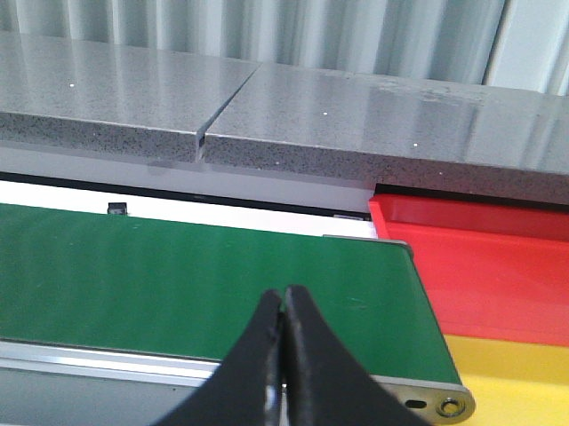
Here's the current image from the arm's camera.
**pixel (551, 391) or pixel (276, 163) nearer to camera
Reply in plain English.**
Pixel (551, 391) is closest.

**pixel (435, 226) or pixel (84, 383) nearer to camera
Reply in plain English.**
Pixel (84, 383) is closest.

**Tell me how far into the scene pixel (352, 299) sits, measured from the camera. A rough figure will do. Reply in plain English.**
I'd say 31 centimeters.

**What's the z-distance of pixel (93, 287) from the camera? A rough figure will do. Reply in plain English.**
Maybe 29 centimeters.

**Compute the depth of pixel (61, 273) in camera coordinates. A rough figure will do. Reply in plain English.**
Roughly 30 centimeters from the viewpoint.

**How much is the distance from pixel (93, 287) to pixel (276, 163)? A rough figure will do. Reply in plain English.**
The distance is about 28 centimeters.

